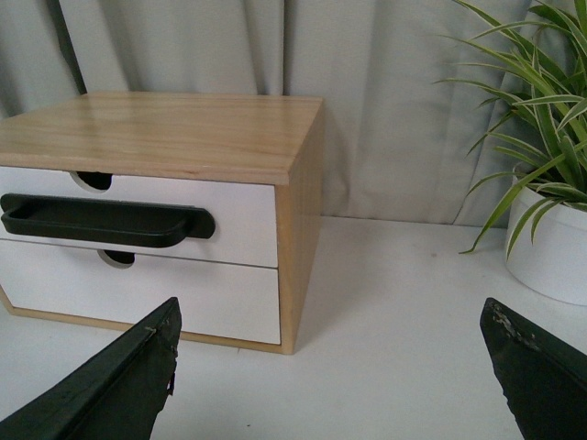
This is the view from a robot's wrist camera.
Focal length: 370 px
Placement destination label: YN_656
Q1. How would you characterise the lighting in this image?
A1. The scene is lit by soft, fairly even light with only gentle shadows.

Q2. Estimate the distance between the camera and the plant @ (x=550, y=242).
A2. The plant @ (x=550, y=242) sits about 0.423 m away.

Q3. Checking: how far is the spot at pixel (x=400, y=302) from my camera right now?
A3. That's 0.453 m.

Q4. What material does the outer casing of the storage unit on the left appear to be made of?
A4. The outer casing appears to be made of light-coloured wood.

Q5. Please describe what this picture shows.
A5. The picture shows a small wooden unit with two white drawers and a black tray-like object against its front, standing on a white surface beside a potted plant, with a pale curtain behind and two dark gripper fingers in the foreground.

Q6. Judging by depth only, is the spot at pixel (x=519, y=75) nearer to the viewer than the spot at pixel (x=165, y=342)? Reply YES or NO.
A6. NO.

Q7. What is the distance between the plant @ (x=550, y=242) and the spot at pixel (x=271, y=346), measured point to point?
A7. Roughly 0.344 m in a straight line.

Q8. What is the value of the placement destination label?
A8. The placement destination label is YN_656.

